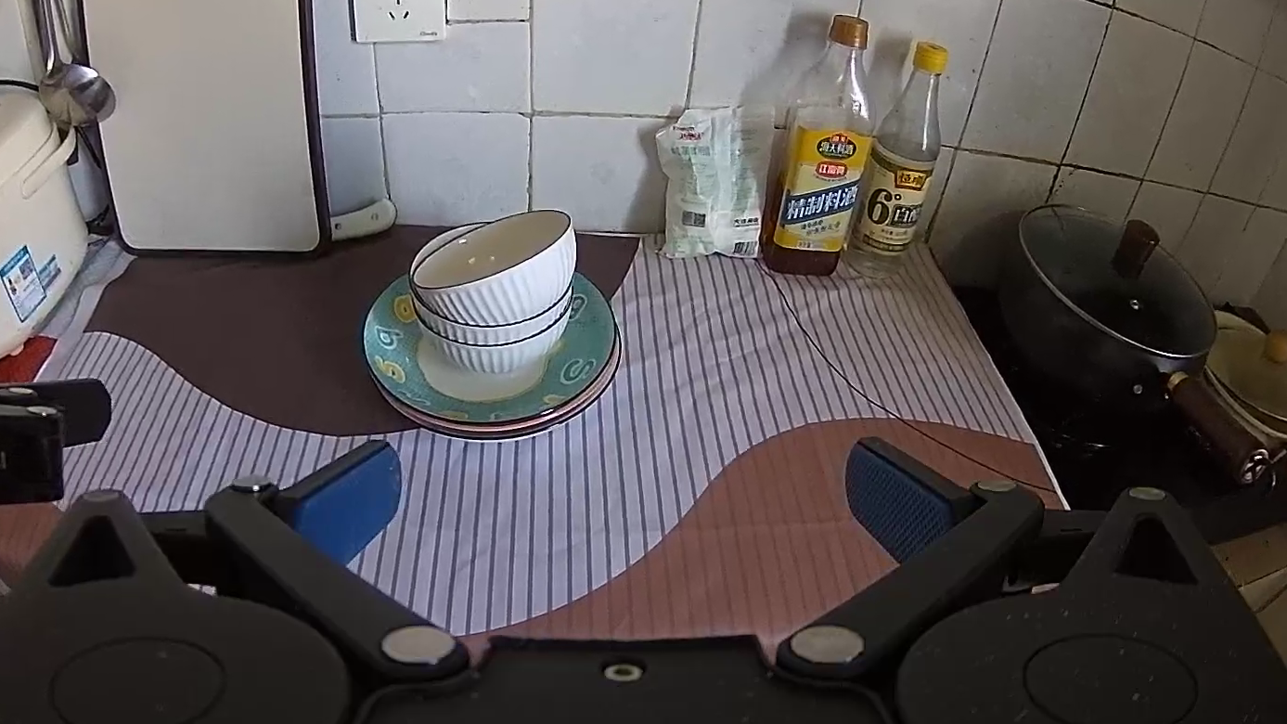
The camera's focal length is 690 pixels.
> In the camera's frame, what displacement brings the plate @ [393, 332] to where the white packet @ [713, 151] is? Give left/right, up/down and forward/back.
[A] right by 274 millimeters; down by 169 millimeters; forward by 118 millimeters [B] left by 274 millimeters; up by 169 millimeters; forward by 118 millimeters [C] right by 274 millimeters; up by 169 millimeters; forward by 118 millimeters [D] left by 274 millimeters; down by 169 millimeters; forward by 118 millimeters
[C] right by 274 millimeters; up by 169 millimeters; forward by 118 millimeters
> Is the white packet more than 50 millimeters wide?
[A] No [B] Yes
[B] Yes
